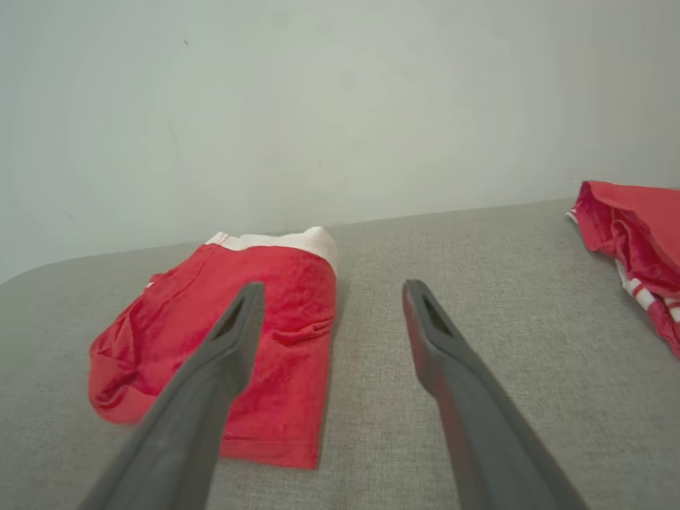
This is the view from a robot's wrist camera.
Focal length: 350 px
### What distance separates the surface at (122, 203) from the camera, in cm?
65.9cm

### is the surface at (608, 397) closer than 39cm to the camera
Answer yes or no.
yes

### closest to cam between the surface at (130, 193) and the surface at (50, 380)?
the surface at (50, 380)

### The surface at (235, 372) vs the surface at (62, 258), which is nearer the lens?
the surface at (235, 372)

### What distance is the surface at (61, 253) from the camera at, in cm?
75.9cm

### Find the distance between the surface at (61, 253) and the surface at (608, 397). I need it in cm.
95.7cm

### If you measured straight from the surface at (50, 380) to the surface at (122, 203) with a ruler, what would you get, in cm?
46.6cm

